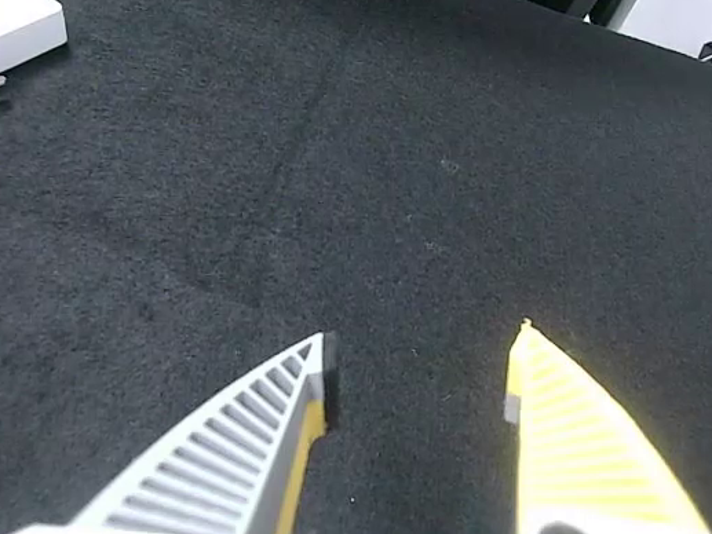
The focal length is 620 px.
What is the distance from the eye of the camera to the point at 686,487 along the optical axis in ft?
0.70

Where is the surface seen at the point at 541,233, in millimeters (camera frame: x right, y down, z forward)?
(79, -14, 266)

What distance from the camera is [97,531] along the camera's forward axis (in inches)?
2.97

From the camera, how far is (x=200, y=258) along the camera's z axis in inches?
8.61

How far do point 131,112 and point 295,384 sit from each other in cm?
17.9

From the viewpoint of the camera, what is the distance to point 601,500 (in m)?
0.10

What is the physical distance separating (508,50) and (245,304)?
0.729ft

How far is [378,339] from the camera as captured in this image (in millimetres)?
217

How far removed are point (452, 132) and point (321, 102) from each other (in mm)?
63

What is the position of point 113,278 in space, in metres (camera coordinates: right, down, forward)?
(-0.079, 0.004, 0.207)

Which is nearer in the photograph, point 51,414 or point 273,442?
point 273,442

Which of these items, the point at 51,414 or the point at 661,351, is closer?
the point at 51,414

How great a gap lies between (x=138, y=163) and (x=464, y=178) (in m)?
0.14

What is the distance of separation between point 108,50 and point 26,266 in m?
0.11

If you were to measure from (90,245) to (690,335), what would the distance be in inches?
9.08

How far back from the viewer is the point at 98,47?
0.871ft

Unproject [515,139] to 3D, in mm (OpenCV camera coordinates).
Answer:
(77, -62, 299)

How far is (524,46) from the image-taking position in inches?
13.69

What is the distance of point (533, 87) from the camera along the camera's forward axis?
0.33 meters

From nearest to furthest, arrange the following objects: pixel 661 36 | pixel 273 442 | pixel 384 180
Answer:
pixel 273 442
pixel 384 180
pixel 661 36

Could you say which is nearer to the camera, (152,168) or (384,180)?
(152,168)

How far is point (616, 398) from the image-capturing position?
0.749 feet

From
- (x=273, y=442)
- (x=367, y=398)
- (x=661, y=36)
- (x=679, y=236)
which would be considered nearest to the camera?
(x=273, y=442)
